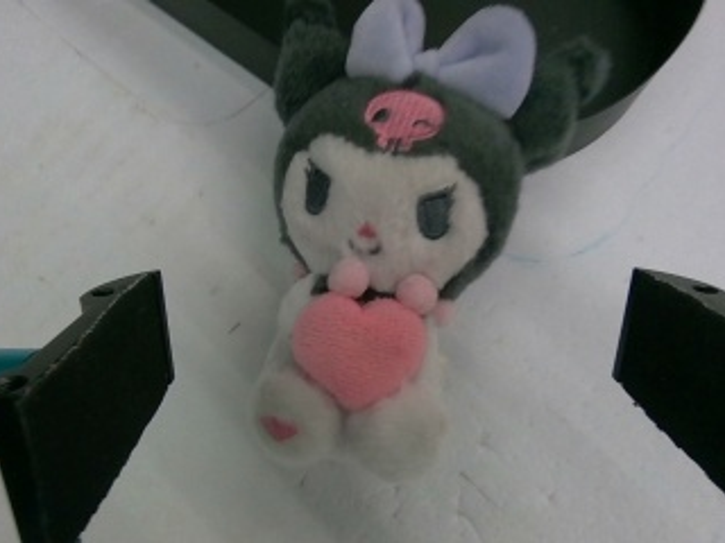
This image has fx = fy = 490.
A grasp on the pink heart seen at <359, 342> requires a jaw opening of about 2.6 centimeters.
